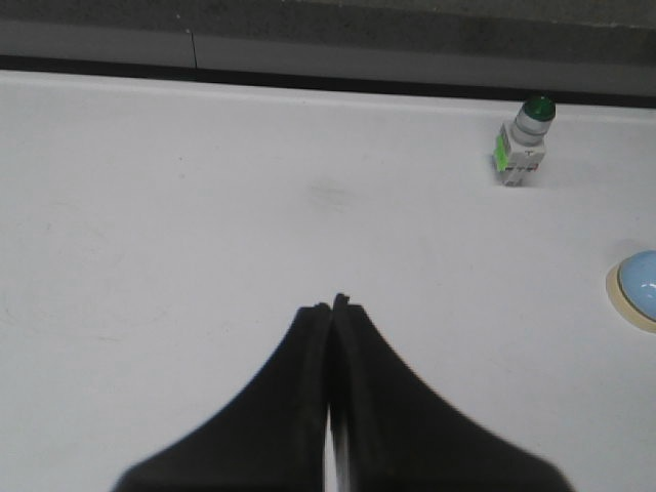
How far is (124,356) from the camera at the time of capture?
0.325 metres

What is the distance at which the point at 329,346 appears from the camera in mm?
98

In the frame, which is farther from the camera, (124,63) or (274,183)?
(124,63)

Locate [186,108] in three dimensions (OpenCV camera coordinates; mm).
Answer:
(-129, -106, 460)

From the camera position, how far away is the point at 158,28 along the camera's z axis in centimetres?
42.9

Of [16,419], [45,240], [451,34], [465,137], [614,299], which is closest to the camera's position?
[16,419]

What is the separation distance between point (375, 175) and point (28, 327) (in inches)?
11.16

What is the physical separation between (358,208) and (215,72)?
19.1cm

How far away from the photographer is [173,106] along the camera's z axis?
1.507ft

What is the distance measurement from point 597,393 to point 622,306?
0.075m

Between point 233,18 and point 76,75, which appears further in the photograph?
point 76,75

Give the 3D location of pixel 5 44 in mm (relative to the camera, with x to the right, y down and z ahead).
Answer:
(-282, -158, 444)

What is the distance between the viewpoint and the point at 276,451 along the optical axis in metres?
0.058

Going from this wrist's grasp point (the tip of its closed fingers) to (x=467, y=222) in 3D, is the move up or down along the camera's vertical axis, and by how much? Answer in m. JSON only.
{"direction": "up", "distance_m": 0.035}

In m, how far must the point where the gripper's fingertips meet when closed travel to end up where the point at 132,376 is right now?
0.244

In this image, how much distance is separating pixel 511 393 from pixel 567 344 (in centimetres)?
6.2

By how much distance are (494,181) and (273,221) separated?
0.206m

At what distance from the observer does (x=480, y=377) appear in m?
0.350

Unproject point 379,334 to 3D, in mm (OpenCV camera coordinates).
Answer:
(10, 21, 97)

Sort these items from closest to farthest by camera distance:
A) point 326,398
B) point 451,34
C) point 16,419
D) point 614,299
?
point 326,398 → point 16,419 → point 614,299 → point 451,34

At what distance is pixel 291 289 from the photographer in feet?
1.211

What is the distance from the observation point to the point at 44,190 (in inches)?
15.37

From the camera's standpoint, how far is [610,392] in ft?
1.167

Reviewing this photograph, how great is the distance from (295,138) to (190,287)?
0.171 m

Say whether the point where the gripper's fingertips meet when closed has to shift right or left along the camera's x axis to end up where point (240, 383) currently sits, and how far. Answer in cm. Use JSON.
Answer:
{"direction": "left", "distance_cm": 5.6}

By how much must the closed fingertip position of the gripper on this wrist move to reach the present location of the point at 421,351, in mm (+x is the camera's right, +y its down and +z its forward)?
(66, 55, 239)

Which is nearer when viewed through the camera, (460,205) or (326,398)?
(326,398)
